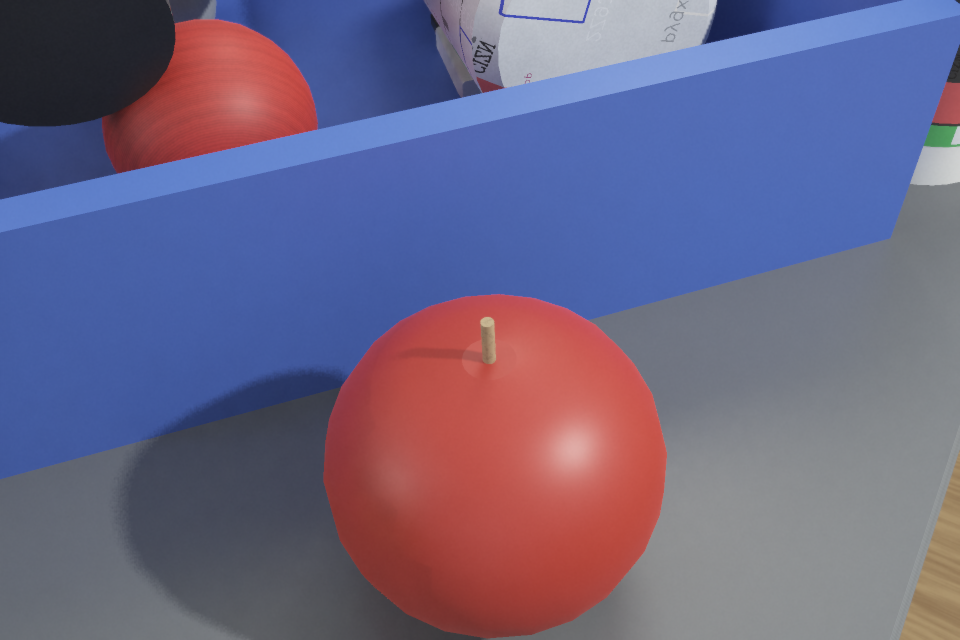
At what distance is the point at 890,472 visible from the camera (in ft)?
0.787

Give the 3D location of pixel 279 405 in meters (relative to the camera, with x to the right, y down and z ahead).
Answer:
(-0.054, 0.023, 0.262)

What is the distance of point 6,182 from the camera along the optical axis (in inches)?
12.93

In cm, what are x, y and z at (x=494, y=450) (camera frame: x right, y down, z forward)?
(0.3, 2.3, 17.4)

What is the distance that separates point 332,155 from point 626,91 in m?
0.069

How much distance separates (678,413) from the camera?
0.836ft

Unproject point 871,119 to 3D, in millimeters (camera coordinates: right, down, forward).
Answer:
(103, -53, 257)

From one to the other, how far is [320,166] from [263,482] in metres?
0.083

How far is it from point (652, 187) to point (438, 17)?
110 millimetres

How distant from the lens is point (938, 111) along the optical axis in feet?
0.961

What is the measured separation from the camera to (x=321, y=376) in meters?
0.260

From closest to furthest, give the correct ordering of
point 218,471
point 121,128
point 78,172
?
point 218,471
point 121,128
point 78,172

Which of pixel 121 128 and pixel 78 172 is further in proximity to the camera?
pixel 78 172

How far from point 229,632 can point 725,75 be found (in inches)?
6.74

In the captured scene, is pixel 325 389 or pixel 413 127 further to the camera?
pixel 325 389

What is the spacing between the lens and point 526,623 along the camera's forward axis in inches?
7.31

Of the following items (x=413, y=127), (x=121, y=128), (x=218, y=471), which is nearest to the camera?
(x=413, y=127)

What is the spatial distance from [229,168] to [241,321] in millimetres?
42

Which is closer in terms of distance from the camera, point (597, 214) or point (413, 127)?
point (413, 127)

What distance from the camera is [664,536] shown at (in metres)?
0.230

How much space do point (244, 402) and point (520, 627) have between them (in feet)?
0.348

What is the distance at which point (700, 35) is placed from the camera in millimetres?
298

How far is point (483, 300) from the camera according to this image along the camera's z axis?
0.200 m
